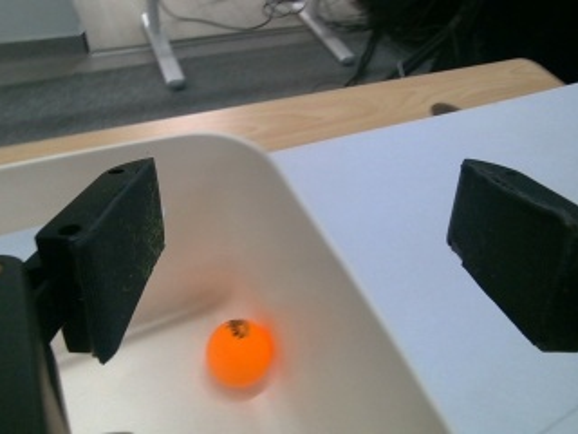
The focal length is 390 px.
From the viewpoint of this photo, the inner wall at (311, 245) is 0.164 meters away.
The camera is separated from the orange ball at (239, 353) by 0.237 meters.
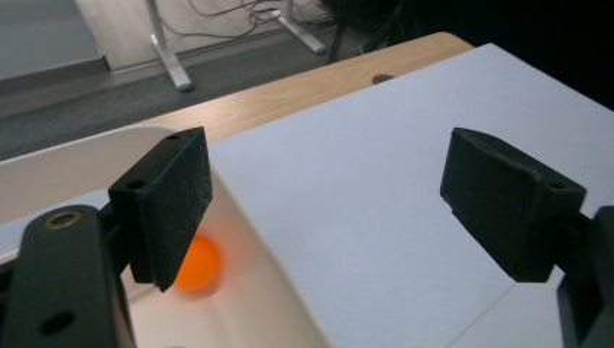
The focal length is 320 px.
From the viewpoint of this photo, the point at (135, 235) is 0.073 meters away.
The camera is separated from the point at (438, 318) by 0.264 meters.
